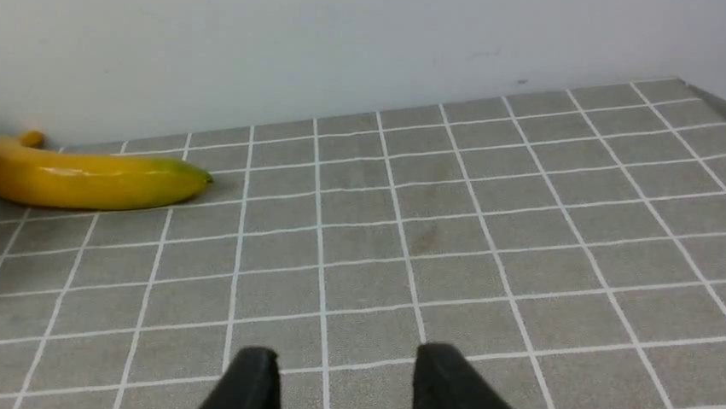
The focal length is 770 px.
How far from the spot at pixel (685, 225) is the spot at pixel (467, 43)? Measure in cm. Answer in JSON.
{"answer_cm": 21.8}
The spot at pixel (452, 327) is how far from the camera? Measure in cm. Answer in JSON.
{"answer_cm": 37.9}
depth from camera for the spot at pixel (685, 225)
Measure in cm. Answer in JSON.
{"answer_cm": 43.8}
